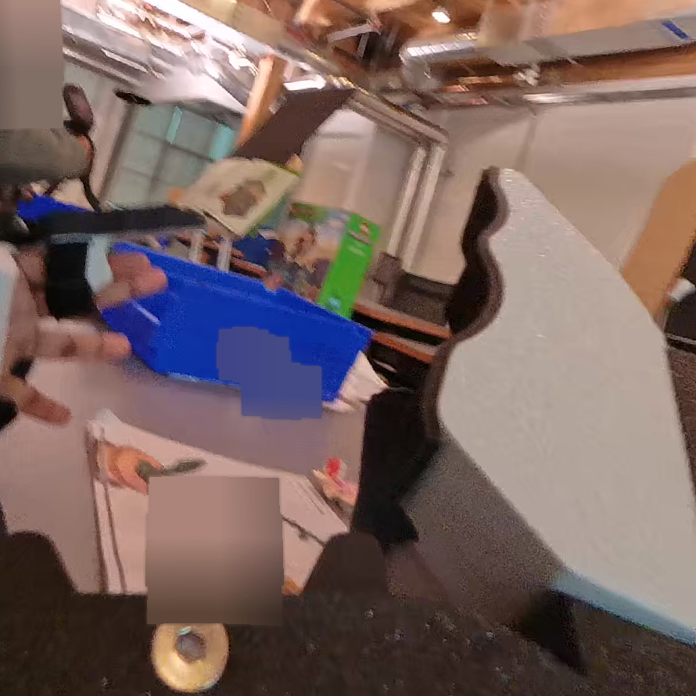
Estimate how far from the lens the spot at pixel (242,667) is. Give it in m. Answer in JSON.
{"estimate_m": 0.054}
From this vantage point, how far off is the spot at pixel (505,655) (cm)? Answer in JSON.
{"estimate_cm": 6.0}
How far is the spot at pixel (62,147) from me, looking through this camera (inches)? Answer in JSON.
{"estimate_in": 27.5}
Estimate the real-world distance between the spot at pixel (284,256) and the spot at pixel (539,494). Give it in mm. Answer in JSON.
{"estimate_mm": 1249}
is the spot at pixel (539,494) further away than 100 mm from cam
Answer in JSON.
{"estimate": false}
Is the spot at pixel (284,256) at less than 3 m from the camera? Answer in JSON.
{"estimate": true}
